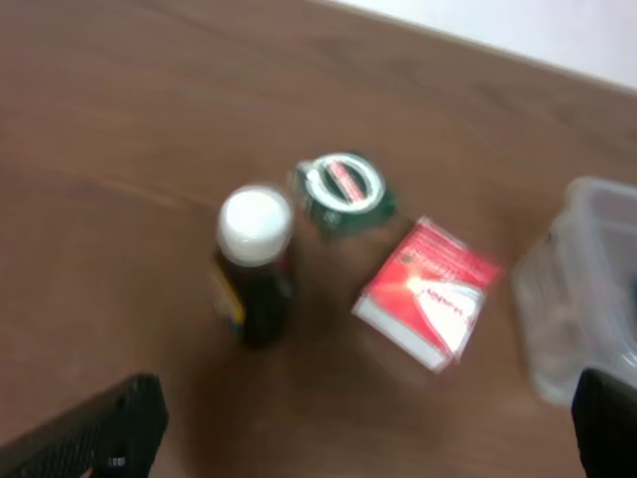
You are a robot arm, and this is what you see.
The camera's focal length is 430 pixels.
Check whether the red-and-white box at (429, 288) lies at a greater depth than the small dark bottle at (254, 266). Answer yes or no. Yes
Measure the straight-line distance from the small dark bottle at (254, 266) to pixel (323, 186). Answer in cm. Roughly 14 centimetres in a straight line.
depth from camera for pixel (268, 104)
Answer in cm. The depth is 40 centimetres.
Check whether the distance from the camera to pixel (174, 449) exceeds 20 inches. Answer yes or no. No
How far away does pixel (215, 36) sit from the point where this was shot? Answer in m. Its depth is about 0.45 metres.
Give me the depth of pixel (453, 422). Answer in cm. Around 27 centimetres.
